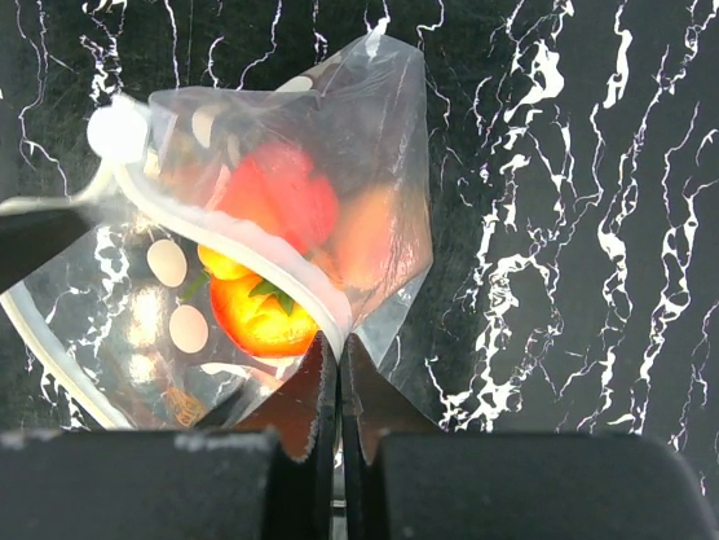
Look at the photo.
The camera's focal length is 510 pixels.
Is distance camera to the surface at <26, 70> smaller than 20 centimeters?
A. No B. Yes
A
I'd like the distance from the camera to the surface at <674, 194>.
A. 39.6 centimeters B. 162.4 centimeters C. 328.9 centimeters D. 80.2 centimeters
A
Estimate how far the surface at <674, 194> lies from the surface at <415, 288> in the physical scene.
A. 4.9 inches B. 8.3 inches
B
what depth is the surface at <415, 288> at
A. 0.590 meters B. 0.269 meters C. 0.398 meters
C
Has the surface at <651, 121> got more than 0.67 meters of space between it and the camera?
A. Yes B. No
B
